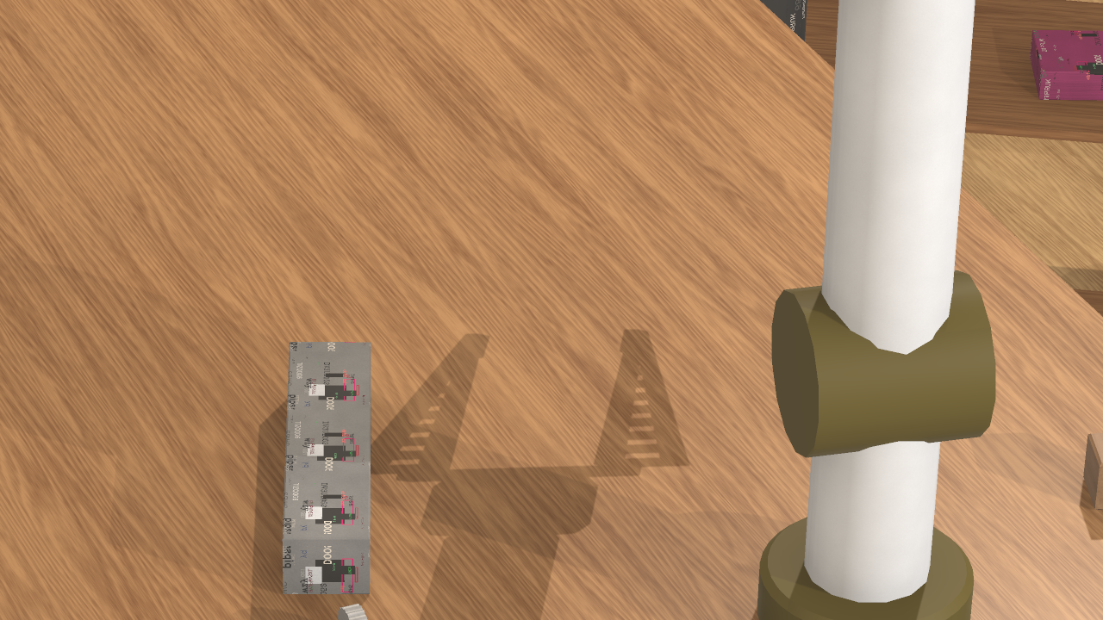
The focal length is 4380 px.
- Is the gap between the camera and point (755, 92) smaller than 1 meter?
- No
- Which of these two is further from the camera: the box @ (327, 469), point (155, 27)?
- It's point (155, 27).
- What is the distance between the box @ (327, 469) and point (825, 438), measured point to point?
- Around 0.30 meters, point to point.
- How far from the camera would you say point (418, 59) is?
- Looks like 2.81 meters.
